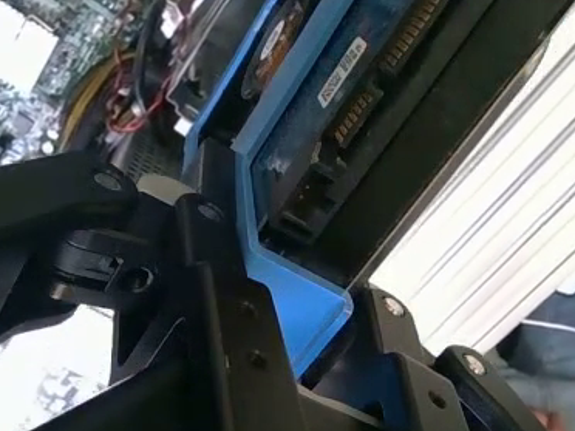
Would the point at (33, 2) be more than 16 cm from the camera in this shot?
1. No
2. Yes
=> 2
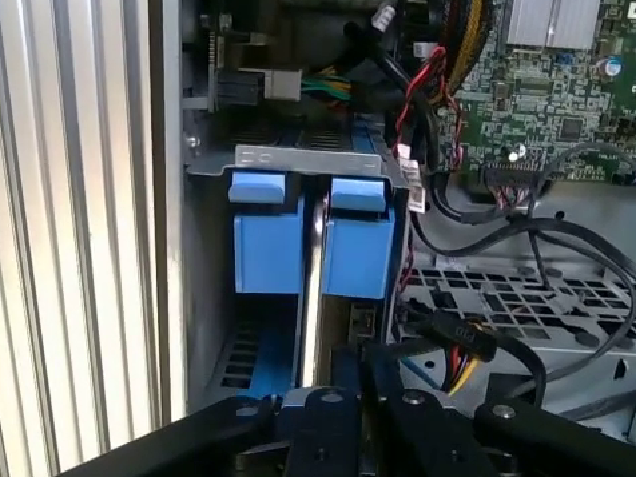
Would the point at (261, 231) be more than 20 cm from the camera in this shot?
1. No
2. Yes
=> 1
